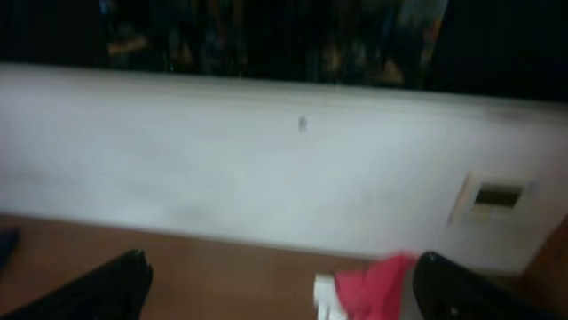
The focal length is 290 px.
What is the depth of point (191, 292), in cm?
60.2
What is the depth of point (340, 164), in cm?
59.9
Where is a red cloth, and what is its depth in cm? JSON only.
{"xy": [369, 288], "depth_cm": 61.8}
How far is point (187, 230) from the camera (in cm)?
74.8
